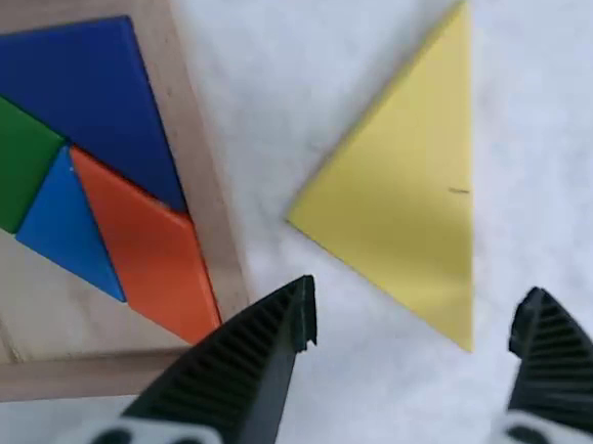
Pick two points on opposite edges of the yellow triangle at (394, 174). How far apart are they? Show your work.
Physical size ≈ 3.9 cm
Opposite edges: (314, 174), (471, 174)
Size in the image = 471 − 314 = 157 px
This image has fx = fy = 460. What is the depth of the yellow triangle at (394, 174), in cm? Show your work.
Depth = focal length × physical size / size in the image = 460 × 3.9 / 157 = 11.4 cm
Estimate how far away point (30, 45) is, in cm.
10.5
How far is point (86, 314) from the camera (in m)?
0.15
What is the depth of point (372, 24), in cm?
10.6
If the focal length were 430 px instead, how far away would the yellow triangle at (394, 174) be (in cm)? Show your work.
Depth = focal length × physical size / size in the image = 430 × 3.9 / 157 = 10.7 cm
